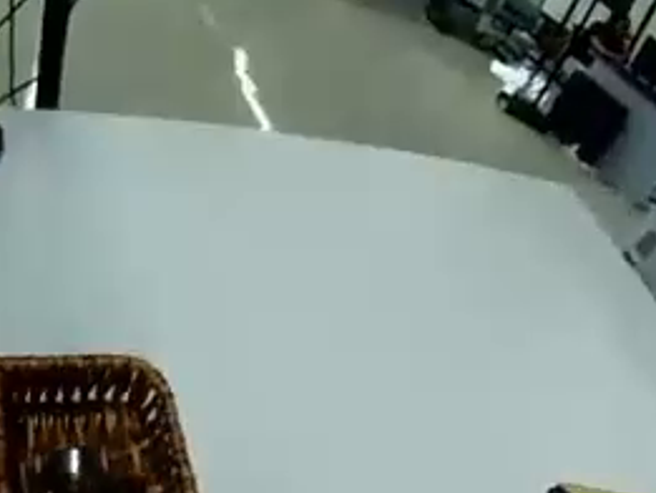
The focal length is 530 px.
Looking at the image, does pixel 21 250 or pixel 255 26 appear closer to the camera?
pixel 21 250

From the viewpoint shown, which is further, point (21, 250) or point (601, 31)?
point (601, 31)

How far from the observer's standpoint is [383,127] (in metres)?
2.711

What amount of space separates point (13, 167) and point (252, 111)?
194.9 cm

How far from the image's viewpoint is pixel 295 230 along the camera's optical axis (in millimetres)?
461

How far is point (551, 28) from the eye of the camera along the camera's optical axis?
4.288 m

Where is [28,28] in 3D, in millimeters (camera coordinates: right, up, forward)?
(-1389, 1081, 2114)

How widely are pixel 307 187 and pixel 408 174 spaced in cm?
15.9

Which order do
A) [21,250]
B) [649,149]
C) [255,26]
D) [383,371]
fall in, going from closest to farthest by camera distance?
[21,250], [383,371], [255,26], [649,149]

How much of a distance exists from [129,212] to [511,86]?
170.64 inches

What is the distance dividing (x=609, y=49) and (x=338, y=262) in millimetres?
4316

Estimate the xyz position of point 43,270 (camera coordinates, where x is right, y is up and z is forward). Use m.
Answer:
(-0.190, -0.015, 0.321)

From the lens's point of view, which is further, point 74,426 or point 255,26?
point 255,26

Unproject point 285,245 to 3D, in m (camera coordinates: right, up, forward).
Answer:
(-0.035, 0.001, 0.441)

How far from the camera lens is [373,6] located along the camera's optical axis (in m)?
4.402

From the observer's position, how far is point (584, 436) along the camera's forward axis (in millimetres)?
429

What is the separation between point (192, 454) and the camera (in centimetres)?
28.0

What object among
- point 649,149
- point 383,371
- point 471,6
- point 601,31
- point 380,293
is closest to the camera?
point 383,371

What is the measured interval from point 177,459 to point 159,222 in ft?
0.720

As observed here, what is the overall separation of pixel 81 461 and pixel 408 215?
1.365 ft

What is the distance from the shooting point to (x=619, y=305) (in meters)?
0.647

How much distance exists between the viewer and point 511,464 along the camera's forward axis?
14.60 inches

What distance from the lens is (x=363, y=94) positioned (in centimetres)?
292.7
